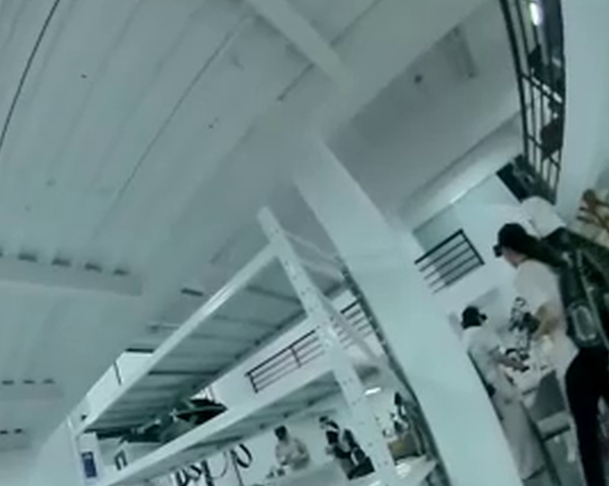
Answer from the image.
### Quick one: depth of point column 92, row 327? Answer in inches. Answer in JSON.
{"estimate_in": 102.3}

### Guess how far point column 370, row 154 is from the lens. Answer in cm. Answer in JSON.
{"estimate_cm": 695.6}

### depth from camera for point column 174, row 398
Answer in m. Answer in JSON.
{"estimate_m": 1.915}

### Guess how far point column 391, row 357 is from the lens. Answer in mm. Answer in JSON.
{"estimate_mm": 1429}

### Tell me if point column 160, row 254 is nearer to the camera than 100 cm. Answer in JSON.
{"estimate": false}

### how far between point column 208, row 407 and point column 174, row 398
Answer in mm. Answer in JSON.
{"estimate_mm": 402}

